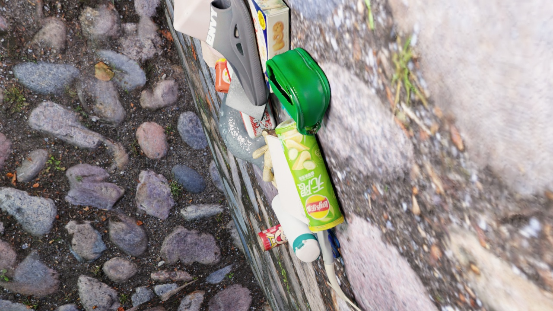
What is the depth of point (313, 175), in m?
0.729
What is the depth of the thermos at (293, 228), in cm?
100.3
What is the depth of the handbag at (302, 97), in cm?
68.2
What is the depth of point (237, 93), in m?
0.914
